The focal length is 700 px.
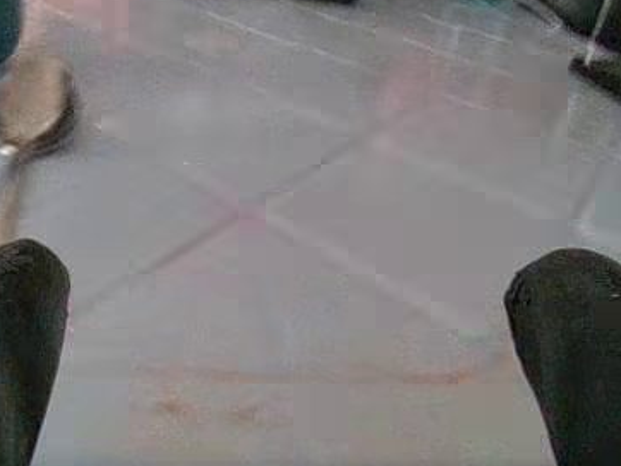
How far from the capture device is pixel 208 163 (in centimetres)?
28.4

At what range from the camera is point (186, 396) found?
0.536ft

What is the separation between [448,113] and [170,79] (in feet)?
0.511

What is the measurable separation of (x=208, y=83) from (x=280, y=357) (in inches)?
9.20

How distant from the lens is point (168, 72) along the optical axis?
390mm

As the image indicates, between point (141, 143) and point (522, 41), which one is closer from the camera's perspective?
point (141, 143)

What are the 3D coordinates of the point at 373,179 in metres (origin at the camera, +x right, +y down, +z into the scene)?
(0.025, -0.023, 0.297)

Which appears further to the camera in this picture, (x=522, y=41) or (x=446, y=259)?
(x=522, y=41)

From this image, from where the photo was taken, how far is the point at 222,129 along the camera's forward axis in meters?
0.322

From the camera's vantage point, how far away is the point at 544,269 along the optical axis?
0.100 m

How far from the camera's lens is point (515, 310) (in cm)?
10.6

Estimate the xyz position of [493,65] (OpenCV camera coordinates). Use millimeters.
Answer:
(132, -122, 526)

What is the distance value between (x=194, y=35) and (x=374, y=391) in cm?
36.1

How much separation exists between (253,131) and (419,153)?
0.260ft

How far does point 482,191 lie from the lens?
0.306 metres

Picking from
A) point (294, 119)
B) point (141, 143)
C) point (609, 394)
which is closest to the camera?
point (609, 394)

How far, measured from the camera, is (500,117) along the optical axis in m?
0.409

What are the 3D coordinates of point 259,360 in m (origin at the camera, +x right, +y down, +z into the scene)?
(-0.014, 0.033, 0.180)

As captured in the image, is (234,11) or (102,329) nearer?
(102,329)

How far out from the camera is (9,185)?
0.786 ft

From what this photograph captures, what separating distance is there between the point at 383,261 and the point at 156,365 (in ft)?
0.312

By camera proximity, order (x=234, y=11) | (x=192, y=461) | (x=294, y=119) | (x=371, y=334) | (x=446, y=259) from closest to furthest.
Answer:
(x=192, y=461) → (x=371, y=334) → (x=446, y=259) → (x=294, y=119) → (x=234, y=11)

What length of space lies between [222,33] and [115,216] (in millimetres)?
292
